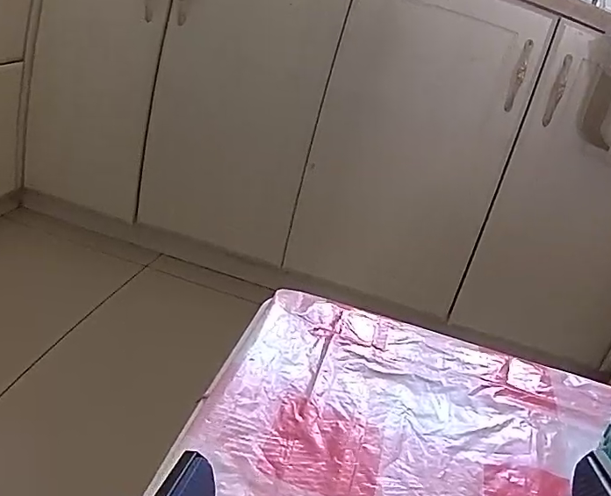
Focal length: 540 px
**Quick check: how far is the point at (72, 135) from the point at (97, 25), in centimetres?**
roughly 26.4 centimetres

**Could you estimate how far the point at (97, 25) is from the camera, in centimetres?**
roughly 106.6 centimetres

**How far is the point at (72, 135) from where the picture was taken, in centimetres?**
roughly 118.2 centimetres

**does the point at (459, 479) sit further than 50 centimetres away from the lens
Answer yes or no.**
no

